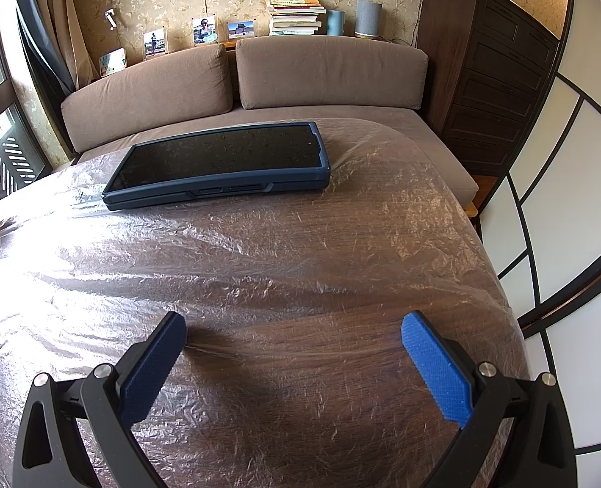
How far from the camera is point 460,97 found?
1.013 meters

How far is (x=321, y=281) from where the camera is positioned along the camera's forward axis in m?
0.130

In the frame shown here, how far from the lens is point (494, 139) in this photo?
3.995ft

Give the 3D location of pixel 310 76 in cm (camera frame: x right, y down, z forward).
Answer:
(4.9, -77.5, 102.4)

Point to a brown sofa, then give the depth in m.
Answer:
[246, 82], 1.012 m

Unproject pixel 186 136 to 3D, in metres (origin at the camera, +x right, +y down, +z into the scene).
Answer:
(-0.093, -0.088, 0.186)

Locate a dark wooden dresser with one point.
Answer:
[491,73]

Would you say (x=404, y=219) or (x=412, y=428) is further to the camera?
(x=404, y=219)

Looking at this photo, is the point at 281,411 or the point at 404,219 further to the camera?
the point at 404,219

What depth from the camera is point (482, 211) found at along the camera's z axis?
111.1cm

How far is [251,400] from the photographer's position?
0.315 feet

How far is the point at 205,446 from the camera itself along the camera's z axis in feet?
0.268

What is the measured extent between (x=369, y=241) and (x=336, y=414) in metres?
0.093

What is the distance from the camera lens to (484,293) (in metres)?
0.126

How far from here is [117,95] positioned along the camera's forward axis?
2.850 ft

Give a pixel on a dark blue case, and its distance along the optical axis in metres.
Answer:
(221, 162), 0.162 metres

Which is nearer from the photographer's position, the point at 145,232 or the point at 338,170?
the point at 145,232

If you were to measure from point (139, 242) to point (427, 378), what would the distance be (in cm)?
17.0

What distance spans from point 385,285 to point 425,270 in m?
0.027

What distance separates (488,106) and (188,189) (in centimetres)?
163.0
